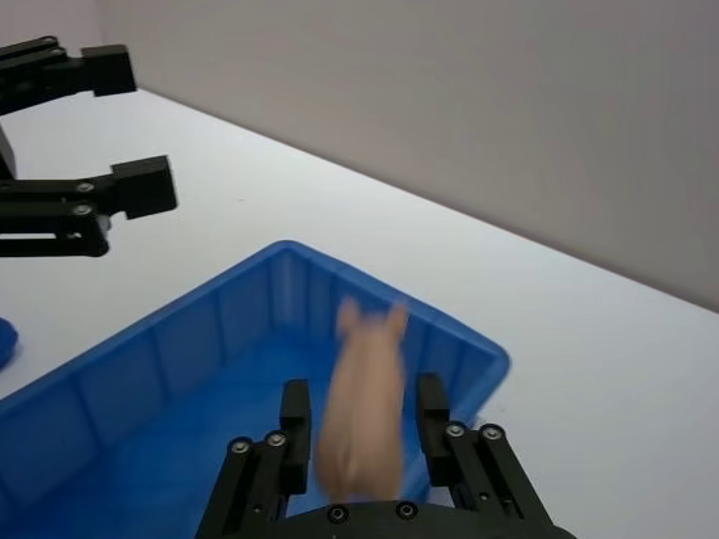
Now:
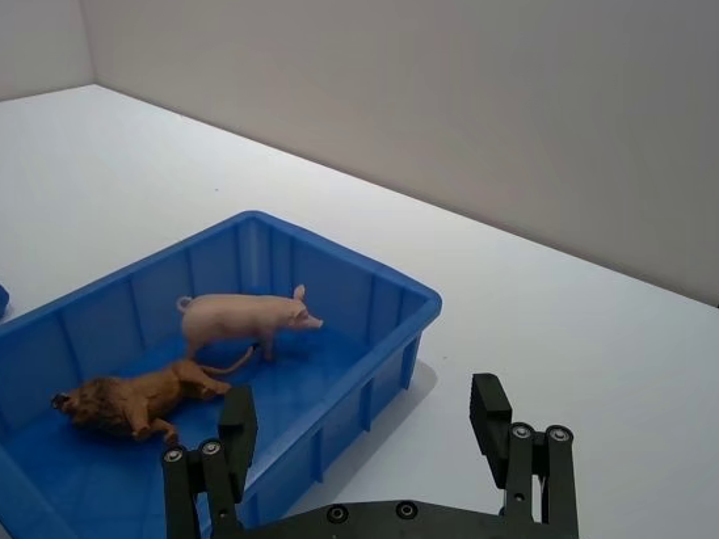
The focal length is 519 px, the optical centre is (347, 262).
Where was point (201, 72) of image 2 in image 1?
[221, 70]
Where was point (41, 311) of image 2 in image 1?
[52, 376]
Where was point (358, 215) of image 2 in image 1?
[396, 233]
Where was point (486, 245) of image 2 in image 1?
[537, 269]
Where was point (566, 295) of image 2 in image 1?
[632, 331]
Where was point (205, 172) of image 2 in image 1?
[227, 182]
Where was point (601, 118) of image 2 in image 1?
[678, 132]
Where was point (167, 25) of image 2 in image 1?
[184, 19]
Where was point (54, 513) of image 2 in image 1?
out of view
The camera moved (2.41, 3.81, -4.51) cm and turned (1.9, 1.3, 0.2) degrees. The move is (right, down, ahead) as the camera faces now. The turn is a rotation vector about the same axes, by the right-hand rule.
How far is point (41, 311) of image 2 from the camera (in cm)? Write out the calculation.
Same point in image 1: (52, 376)
Lens distortion: small
Corrected for the turn = (52, 376) rotated by (-1.9, -1.3, -0.2) degrees = (34, 397)
Disparity in y = 397 - 311 = 86 px
Pixels from centre = 397 - 262 = 135 px
Depth = (focal length * move down - pixels from centre * move ahead) / disparity = (519 * 3.81 - 135 * (-4.51)) / 86 = (1977.39 - (-608.85)) / 86 = 2586.24 / 86 = 30.1 cm
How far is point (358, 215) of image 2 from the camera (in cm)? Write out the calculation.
Same point in image 1: (396, 233)
Lens distortion: small
Corrected for the turn = (396, 233) rotated by (-1.9, -1.3, -0.2) degrees = (384, 250)
Disparity in y = 250 - 215 = 35 px
Pixels from centre = 250 - 262 = -12 px
Depth = (focal length * move down - pixels from centre * move ahead) / disparity = (519 * 3.81 - (-12) * (-4.51)) / 35 = (1977.39 - 54.12) / 35 = 1923.27 / 35 = 55.0 cm
